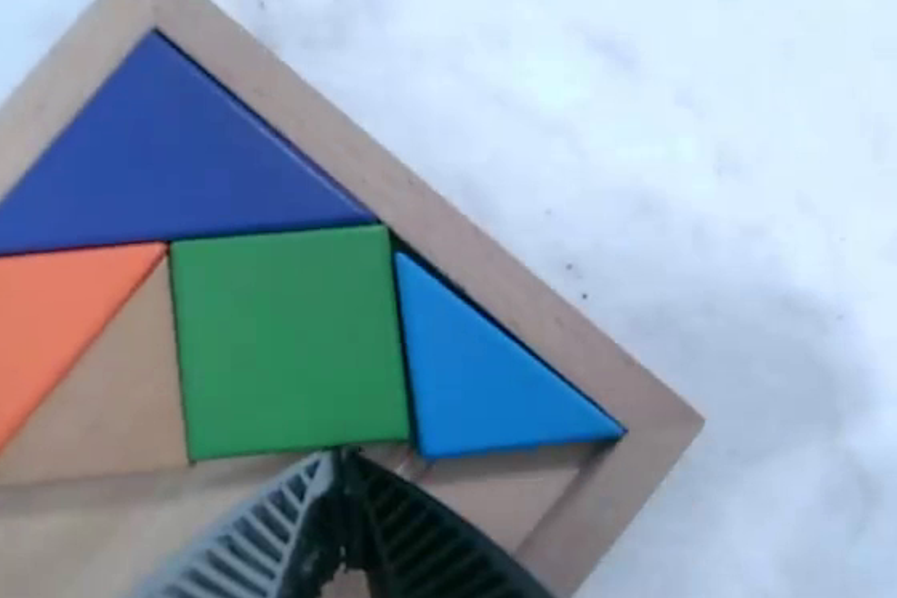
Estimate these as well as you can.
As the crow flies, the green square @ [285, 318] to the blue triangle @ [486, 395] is 1.3 inches.
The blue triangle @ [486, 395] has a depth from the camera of 4.6 inches.
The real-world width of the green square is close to 1.4 inches.
